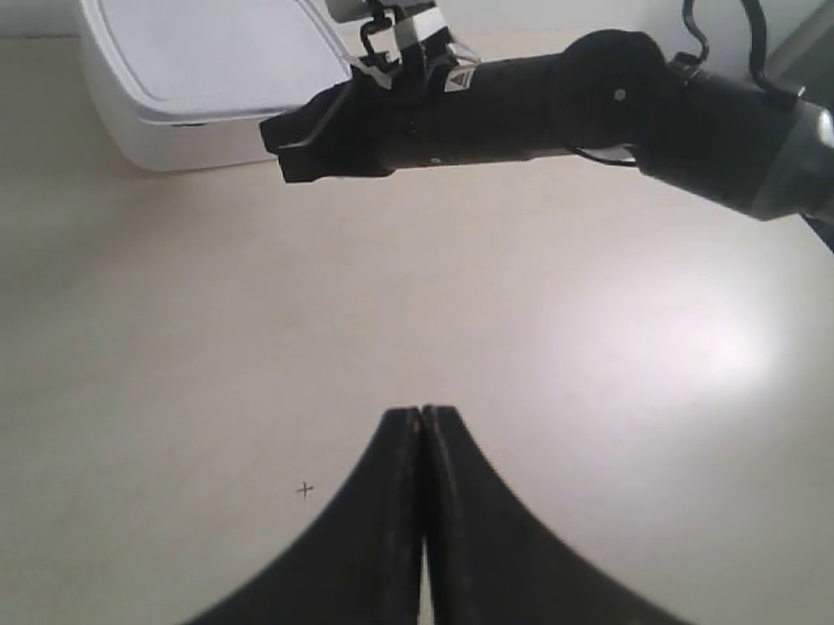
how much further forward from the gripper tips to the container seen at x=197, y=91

around 35.0cm

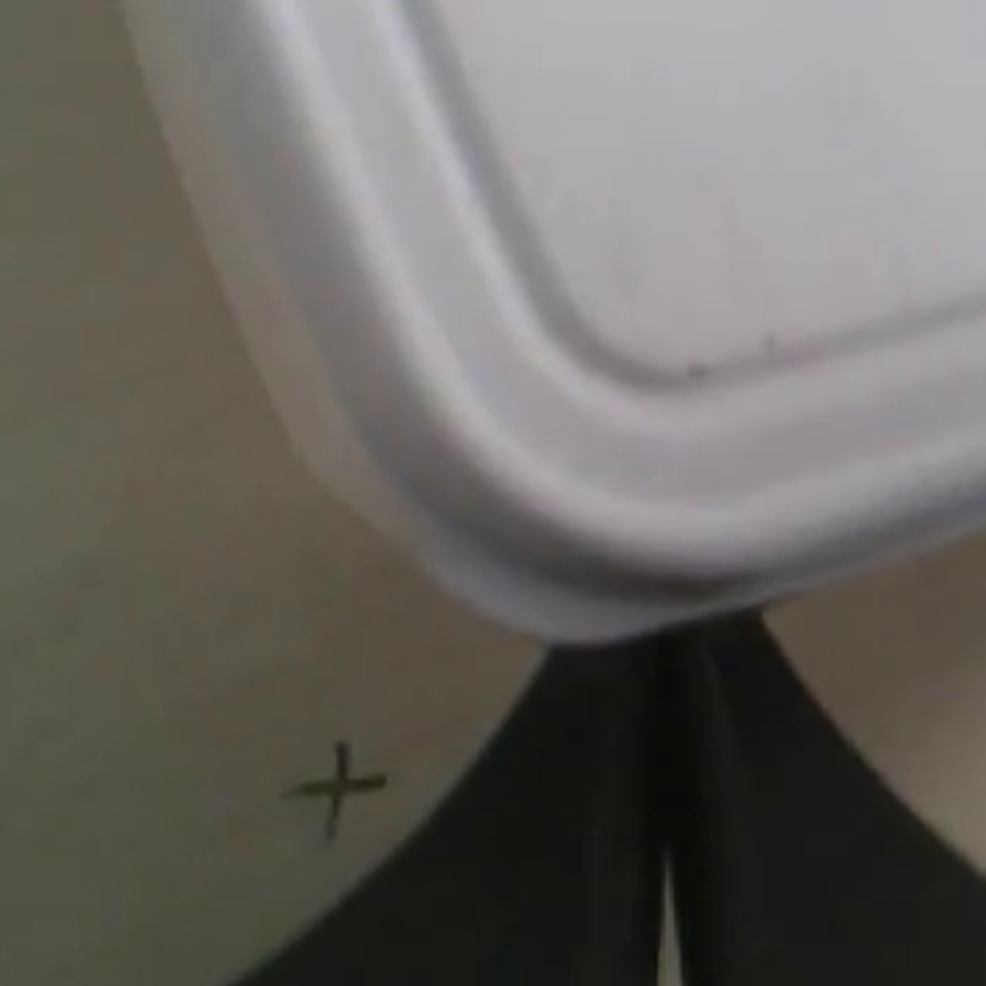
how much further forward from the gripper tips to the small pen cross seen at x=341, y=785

around 1.9cm

